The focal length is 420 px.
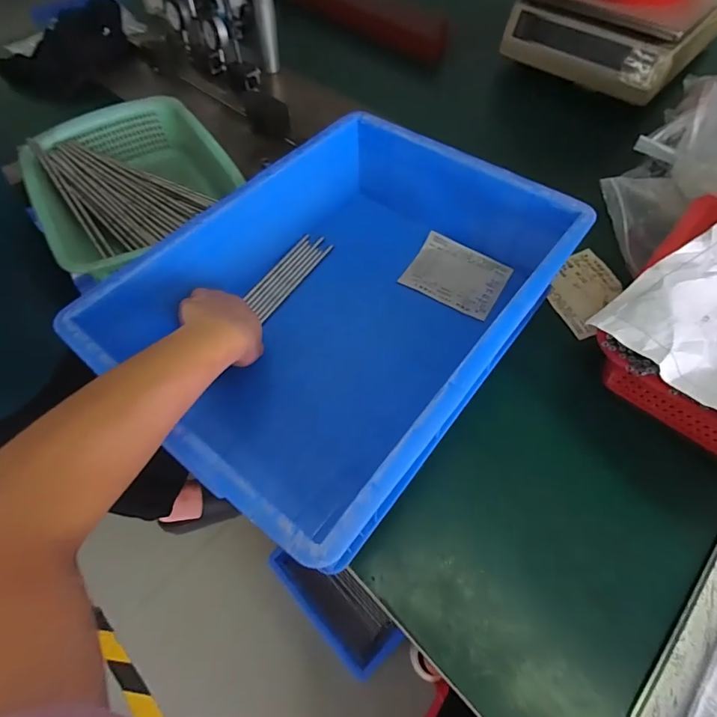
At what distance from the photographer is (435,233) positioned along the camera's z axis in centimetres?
52.1

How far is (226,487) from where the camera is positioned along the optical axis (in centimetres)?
27.6

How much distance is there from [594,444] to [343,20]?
0.949 metres

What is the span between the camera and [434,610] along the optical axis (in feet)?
1.089

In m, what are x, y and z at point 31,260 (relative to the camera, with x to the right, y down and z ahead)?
(-0.425, -0.127, 0.549)

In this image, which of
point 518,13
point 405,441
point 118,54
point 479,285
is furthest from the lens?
point 118,54

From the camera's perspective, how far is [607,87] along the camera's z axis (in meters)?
0.657

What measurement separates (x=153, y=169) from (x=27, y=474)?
0.568 m

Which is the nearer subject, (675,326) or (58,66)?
(675,326)

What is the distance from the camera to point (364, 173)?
54.7 centimetres

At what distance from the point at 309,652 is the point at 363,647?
4.80 inches

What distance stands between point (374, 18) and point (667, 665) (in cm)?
106.8

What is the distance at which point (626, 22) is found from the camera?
59.7 cm

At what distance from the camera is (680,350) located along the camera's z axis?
0.306 meters

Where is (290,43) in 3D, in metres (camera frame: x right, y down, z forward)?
(-0.152, -0.699, 0.935)

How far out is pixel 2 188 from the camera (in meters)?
0.503

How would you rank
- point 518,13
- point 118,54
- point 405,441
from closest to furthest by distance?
point 405,441, point 518,13, point 118,54

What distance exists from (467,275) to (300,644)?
887 mm

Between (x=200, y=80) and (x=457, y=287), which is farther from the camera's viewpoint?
(x=200, y=80)

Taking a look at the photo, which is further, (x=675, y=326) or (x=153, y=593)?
(x=153, y=593)

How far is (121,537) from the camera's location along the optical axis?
995 millimetres

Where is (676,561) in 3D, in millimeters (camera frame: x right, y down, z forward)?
(261, 167, 347)

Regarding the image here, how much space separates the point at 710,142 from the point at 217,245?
1.824ft
